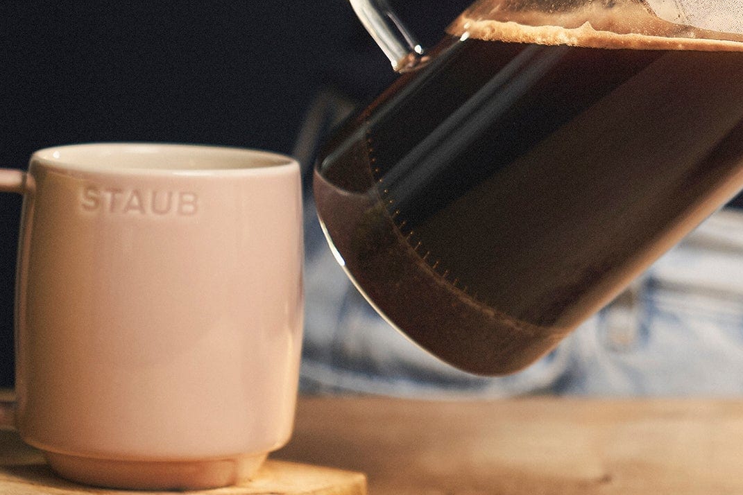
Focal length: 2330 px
Compute the norm of the vector from the blue denim jeans near (680, 302) to the pink ceramic mug near (158, 310). (Unit: mm) -> 381
What does the pink ceramic mug near (158, 310) measure across, in mm? -> 85
i need the depth for the blue denim jeans near (680, 302)
(Unit: mm) -> 1034
Find the depth of the pink ceramic mug near (158, 310). (Unit: mm) -> 694
